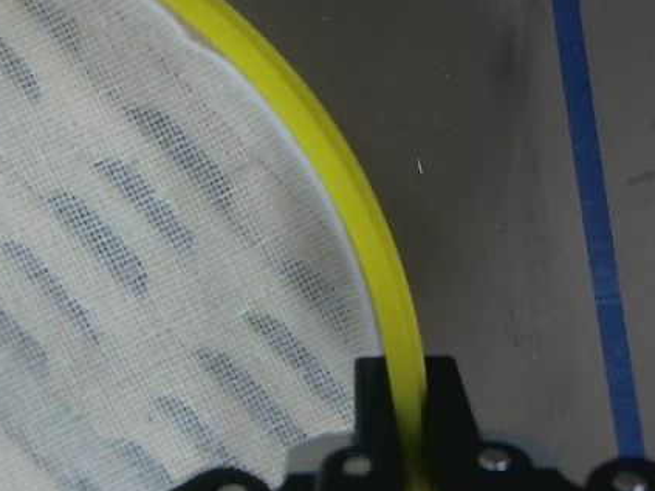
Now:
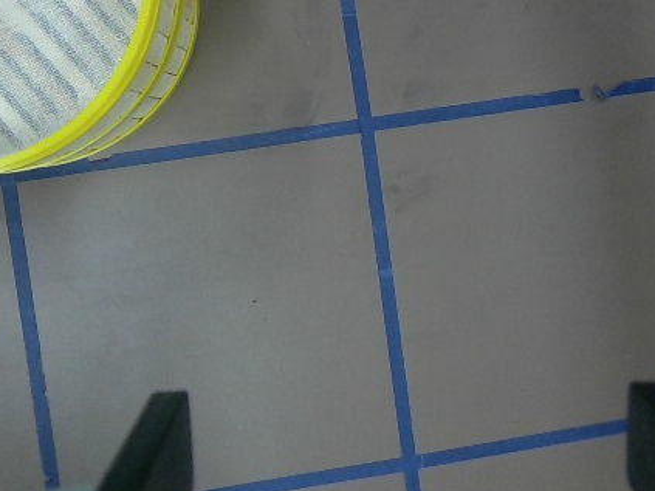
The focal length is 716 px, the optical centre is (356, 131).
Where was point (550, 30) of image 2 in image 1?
out of view
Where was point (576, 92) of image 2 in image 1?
out of view
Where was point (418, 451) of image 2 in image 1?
out of view
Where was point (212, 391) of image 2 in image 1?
out of view
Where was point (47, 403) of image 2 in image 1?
out of view
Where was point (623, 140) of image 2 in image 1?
out of view
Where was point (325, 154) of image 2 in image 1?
out of view
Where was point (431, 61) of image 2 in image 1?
out of view
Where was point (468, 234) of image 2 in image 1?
out of view
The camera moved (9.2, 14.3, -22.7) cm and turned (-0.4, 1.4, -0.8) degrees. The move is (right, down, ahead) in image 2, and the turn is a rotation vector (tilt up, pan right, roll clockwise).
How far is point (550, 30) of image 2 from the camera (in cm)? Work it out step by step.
Match in image 1: out of view, so can't triangulate
Estimated depth ≈ 50.5 cm
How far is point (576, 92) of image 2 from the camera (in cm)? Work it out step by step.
Match in image 1: out of view, so can't triangulate
Estimated depth ≈ 50.7 cm
